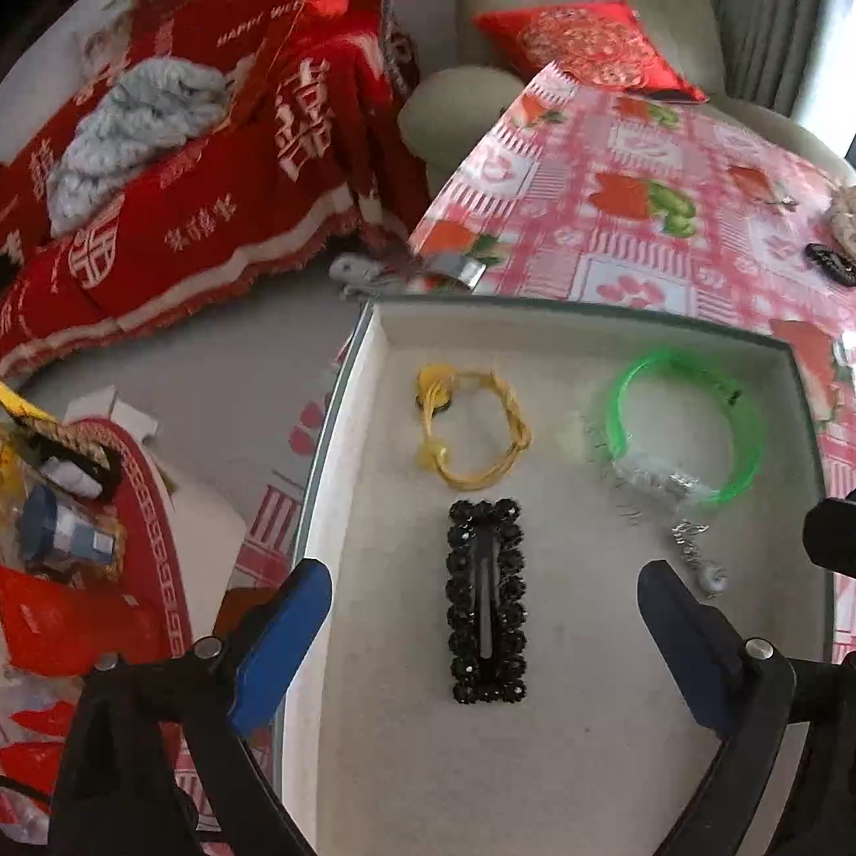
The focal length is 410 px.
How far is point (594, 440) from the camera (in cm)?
17.4
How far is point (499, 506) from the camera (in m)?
0.159
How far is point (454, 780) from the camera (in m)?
0.121
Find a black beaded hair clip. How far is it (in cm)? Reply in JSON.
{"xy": [484, 563], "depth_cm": 15.0}
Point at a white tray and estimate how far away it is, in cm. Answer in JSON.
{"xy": [386, 768], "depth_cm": 12.5}
